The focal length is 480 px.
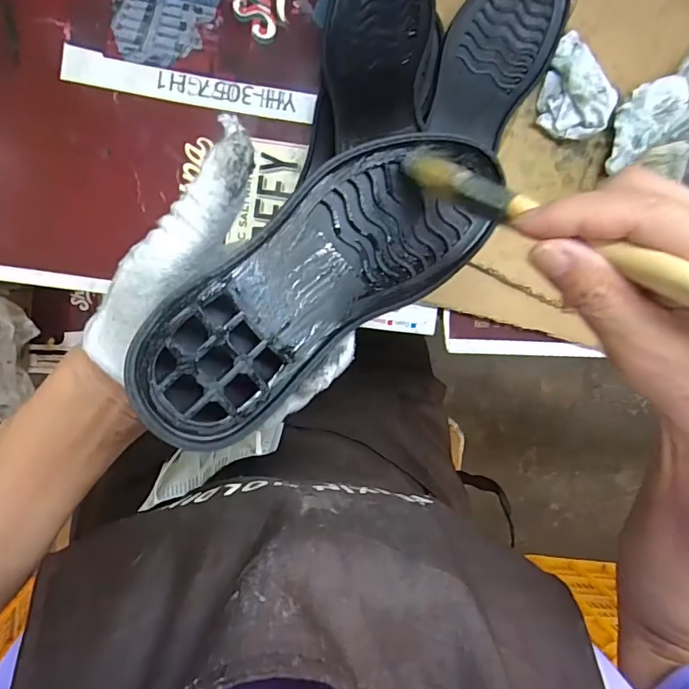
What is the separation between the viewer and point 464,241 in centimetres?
25.5

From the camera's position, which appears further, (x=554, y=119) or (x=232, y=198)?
(x=554, y=119)

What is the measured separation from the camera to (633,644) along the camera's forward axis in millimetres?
312

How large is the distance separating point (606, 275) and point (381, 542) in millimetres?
132

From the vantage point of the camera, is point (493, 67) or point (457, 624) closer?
point (457, 624)

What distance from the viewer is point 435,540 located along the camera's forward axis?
205 millimetres

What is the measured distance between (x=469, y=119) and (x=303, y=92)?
0.13m

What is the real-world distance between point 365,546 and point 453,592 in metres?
0.04

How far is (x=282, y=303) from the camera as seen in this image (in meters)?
0.20

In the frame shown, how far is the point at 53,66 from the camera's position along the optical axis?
34.5 centimetres

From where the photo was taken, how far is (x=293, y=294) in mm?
206

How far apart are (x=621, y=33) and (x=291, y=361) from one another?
0.39 metres

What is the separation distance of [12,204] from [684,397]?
1.401ft

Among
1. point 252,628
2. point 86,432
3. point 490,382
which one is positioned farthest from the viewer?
point 490,382

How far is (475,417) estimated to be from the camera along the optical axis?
4.157 feet

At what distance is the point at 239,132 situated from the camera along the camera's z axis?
7.30 inches

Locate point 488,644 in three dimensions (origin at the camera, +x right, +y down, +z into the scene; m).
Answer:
(0.052, 0.109, 0.175)

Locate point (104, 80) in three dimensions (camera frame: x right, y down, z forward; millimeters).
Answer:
(-175, -192, 350)

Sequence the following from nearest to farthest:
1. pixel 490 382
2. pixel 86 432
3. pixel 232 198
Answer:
1. pixel 232 198
2. pixel 86 432
3. pixel 490 382

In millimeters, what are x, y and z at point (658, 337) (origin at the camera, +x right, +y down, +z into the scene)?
(118, -3, 180)

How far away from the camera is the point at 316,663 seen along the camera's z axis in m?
0.14

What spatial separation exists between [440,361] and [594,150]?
2.817ft

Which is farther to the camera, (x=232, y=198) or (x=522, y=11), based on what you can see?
(x=522, y=11)
